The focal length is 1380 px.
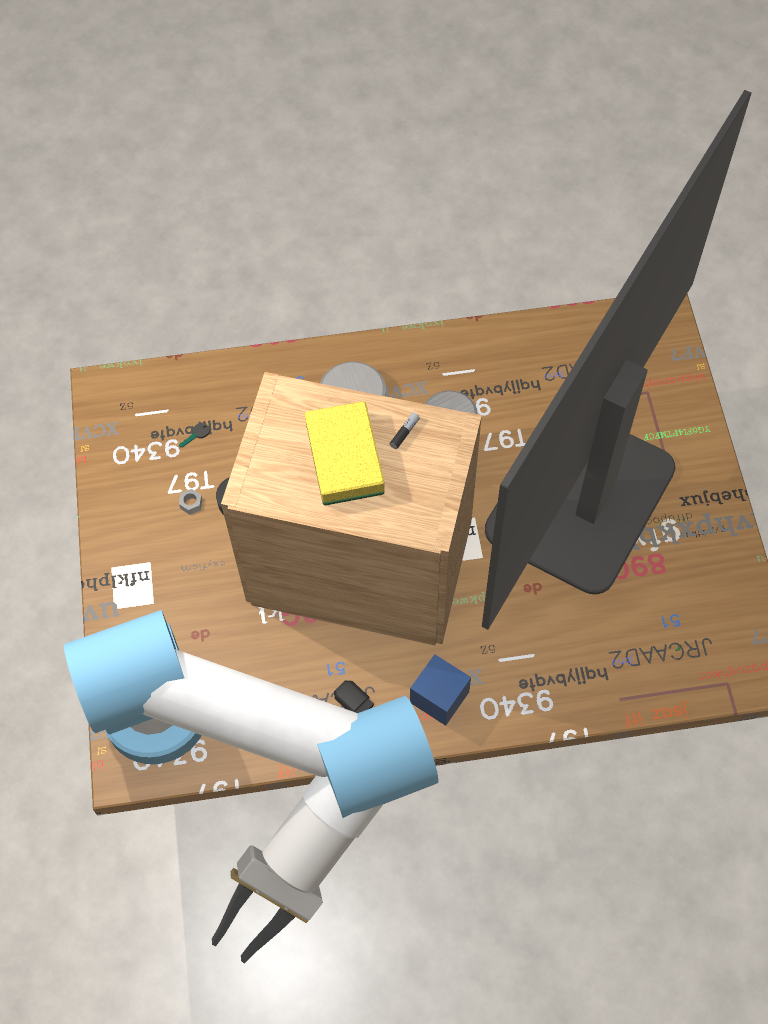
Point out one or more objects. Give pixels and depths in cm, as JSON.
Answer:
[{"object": "plug", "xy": [352, 697], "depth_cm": 158.0}, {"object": "sponge", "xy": [344, 453], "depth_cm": 142.0}]

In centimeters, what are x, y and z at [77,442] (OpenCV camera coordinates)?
(-38.8, -8.8, 175.3)

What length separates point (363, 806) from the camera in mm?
1308

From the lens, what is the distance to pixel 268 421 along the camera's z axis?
146.9cm

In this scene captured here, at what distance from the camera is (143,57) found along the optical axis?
286.7 cm

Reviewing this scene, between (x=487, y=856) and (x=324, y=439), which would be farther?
(x=487, y=856)

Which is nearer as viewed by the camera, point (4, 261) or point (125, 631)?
point (125, 631)

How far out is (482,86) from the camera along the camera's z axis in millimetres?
2818

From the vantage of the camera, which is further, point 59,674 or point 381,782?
point 59,674

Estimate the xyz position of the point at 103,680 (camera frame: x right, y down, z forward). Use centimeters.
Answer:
(-26.2, 15.7, 129.3)

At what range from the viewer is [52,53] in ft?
9.433

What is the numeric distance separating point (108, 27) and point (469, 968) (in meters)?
2.026

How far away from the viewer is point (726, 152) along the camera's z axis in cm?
143.2

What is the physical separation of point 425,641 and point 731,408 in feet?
3.525

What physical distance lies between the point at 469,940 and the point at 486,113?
1.615 metres

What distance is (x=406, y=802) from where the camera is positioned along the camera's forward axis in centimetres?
214.9

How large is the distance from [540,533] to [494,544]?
0.689 ft

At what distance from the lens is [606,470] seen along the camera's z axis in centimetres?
156.0
